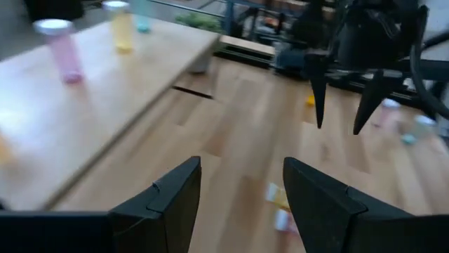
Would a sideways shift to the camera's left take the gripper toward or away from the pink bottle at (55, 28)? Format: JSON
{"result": "toward"}
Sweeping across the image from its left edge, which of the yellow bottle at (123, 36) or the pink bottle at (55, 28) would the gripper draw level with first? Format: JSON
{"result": "the pink bottle"}
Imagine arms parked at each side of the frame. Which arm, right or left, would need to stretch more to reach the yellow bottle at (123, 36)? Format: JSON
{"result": "right"}
